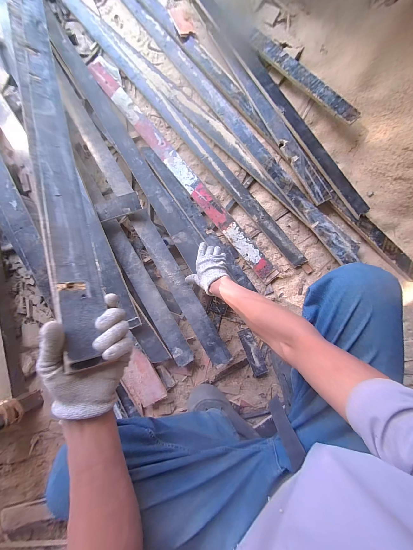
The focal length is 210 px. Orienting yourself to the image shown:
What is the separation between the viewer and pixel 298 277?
27.86 inches

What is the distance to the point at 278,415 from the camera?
457mm

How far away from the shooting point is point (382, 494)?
0.172 meters

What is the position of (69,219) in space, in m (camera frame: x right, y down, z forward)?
(-0.239, -0.097, 0.365)

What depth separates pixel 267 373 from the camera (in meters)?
0.682

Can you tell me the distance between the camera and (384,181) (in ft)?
2.148

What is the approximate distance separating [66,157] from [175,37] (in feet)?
2.370

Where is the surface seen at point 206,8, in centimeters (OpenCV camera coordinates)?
(0.2, -98.3, 76.6)

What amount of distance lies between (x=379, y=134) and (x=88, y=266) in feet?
2.986

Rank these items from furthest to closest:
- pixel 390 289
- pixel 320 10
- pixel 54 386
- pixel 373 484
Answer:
pixel 320 10, pixel 390 289, pixel 54 386, pixel 373 484

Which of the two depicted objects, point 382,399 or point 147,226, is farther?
point 147,226

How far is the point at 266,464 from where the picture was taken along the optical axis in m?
0.382

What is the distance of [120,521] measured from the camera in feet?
0.889

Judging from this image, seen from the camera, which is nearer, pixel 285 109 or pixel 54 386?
pixel 54 386

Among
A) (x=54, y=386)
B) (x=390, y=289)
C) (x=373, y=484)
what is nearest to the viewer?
(x=373, y=484)

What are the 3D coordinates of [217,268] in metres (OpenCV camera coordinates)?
(0.031, -0.018, 0.581)

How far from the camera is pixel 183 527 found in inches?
13.38

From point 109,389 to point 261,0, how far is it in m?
1.242

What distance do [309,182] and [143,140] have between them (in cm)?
61.3

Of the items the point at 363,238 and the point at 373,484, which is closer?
the point at 373,484

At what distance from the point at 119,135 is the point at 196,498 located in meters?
1.024

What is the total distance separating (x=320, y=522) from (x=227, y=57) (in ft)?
3.735

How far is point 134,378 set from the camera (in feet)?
2.323
